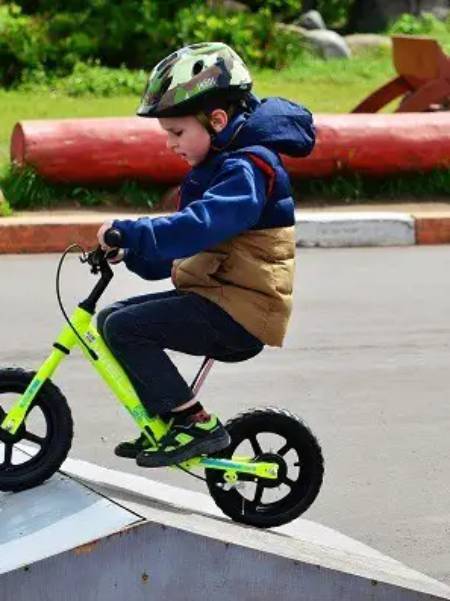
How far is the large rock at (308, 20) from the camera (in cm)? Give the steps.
Opposite edges: (294, 22), (324, 22)
Actual size ≈ 31.3 cm
Size in the image = 324 − 294 = 30 px
Focal length ≈ 1990 px
Distance = focal length × actual size / size in the image = 1990 × 31.3 / 30 = 2076.2 cm
